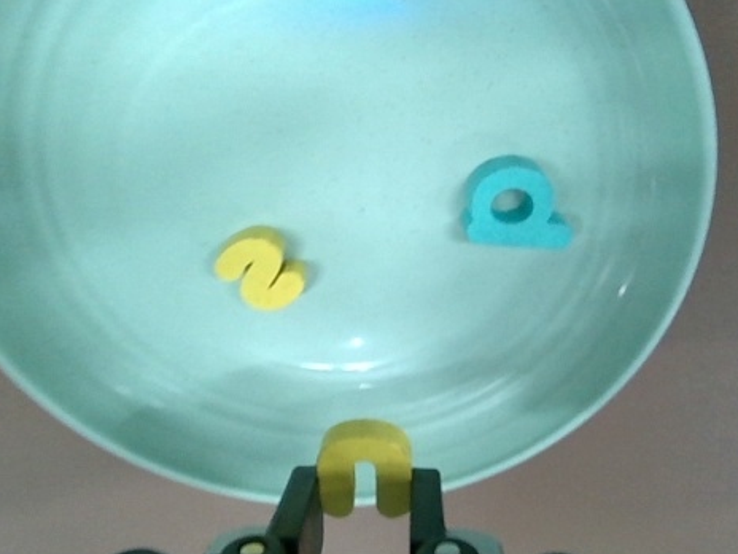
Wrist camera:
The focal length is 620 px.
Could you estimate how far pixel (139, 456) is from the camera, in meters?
0.200 meters.
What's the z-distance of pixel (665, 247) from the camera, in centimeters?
16.2 centimeters.
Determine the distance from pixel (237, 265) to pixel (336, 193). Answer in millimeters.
36 millimeters.
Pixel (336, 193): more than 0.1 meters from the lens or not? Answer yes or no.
Yes.
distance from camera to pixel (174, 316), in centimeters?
19.9 centimeters.
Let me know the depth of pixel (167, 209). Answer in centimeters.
18.0 centimeters.
